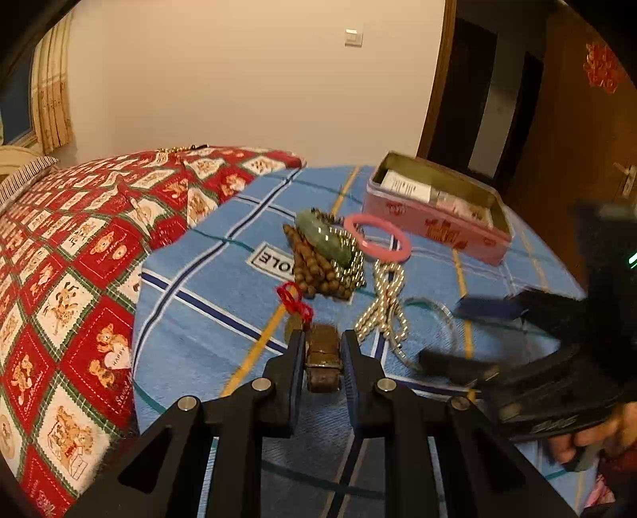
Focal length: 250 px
the red knot charm further than 8 centimetres from cam
Return a boolean. Answer: true
Next, the distance between the dark doorway at 478,99 and the spot at pixel 274,86. Answer: about 243.5 centimetres
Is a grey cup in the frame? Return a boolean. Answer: false
Depth estimate for the spot at pixel 383,120, please. Answer: about 110.9 centimetres
Please report the distance between the lens and the spot at pixel 399,76. Answer: about 90.7 centimetres
What's the range from the camera to the blue plaid cloth at 207,302? Answer: about 16.3 centimetres
